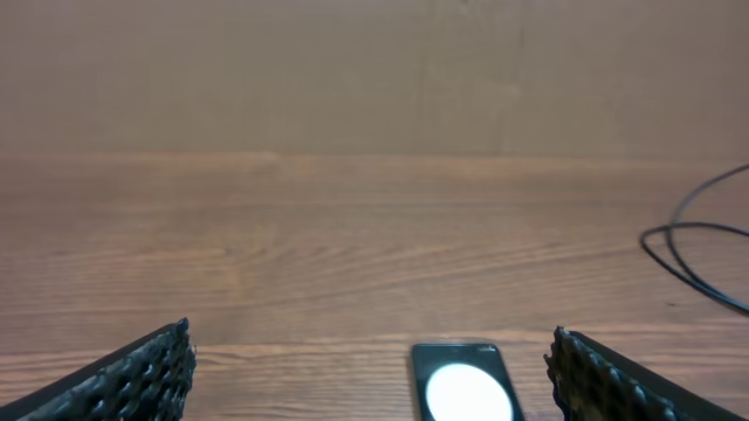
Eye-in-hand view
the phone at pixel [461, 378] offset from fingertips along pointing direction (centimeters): 12
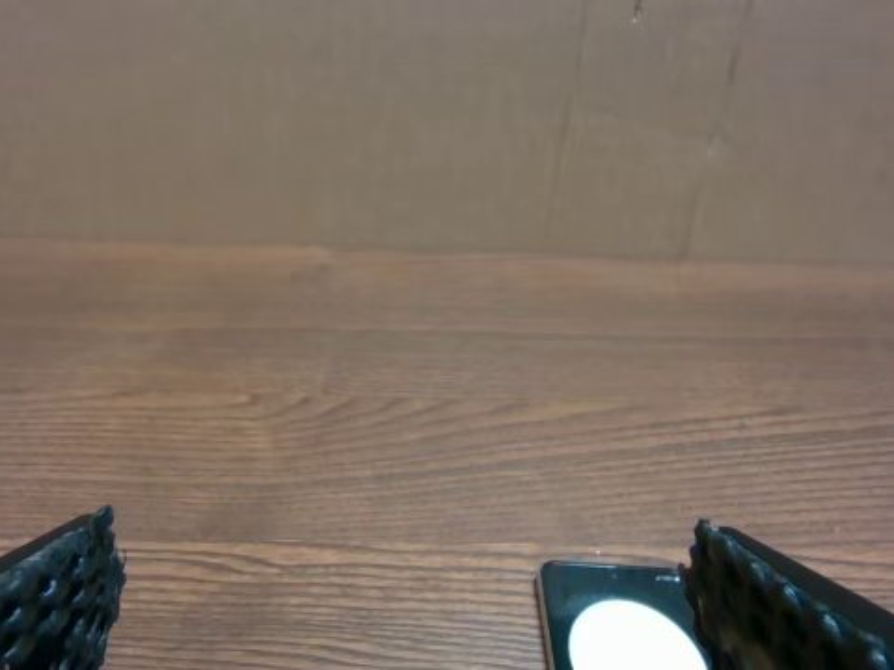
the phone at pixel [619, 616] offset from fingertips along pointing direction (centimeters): 11
